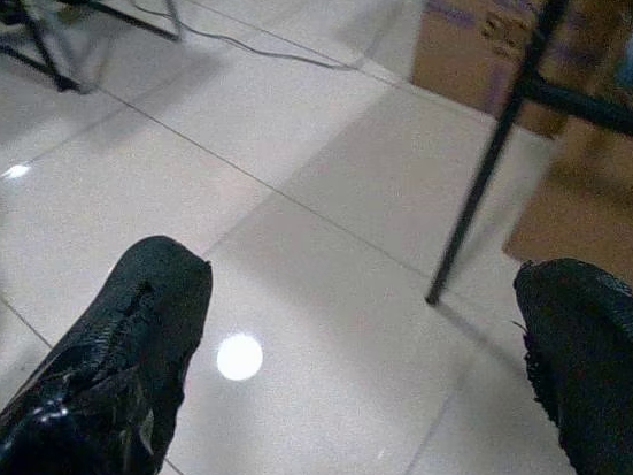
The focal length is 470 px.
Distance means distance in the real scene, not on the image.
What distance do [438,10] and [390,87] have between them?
235mm

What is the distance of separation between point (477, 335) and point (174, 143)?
0.849 m

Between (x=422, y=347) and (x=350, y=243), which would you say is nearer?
(x=422, y=347)

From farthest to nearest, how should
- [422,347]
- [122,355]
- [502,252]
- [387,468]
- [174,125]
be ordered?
1. [174,125]
2. [502,252]
3. [422,347]
4. [387,468]
5. [122,355]

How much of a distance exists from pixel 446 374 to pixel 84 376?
33.40 inches

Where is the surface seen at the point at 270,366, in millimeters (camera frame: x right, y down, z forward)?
(-80, 227, 828)

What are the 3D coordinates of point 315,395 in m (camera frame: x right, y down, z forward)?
(-0.001, 0.269, 0.802)

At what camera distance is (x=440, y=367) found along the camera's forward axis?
83.9 centimetres

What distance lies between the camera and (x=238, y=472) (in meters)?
0.731

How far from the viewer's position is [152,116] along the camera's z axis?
1.252 m

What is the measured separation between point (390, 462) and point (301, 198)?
570 mm

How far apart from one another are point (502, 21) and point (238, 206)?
29.89 inches

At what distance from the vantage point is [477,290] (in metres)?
0.920

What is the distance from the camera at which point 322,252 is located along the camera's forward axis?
3.194ft

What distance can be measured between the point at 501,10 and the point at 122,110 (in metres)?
0.999

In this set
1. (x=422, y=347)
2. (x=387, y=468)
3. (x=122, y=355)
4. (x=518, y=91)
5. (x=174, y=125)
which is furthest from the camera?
(x=174, y=125)

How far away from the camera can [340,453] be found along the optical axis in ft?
2.459

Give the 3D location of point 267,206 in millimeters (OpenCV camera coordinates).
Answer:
(-110, -70, 1050)

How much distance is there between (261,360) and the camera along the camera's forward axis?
0.834 meters

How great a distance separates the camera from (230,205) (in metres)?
1.054

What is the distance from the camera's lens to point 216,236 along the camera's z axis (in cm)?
100.1

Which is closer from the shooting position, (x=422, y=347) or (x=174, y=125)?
(x=422, y=347)

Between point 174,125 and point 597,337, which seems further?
point 174,125
